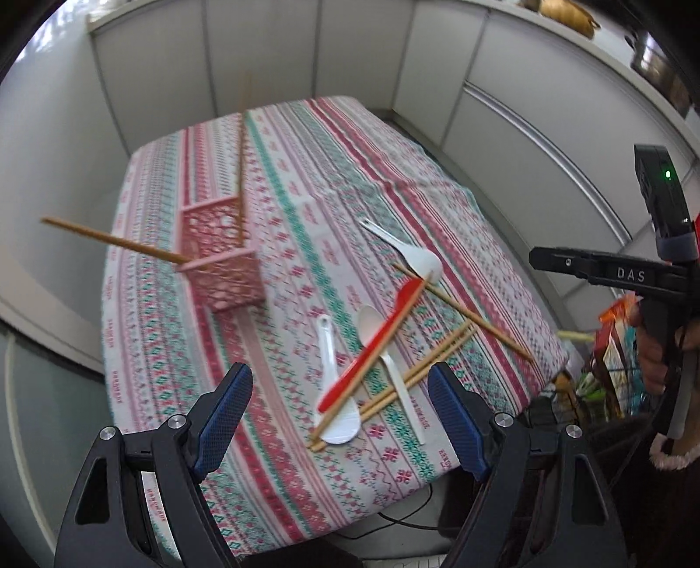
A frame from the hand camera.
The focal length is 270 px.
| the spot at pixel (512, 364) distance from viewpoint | 0.293m. |
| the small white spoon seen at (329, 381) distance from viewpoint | 0.264m. |
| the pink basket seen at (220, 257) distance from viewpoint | 0.203m. |
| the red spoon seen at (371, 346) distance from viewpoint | 0.276m. |
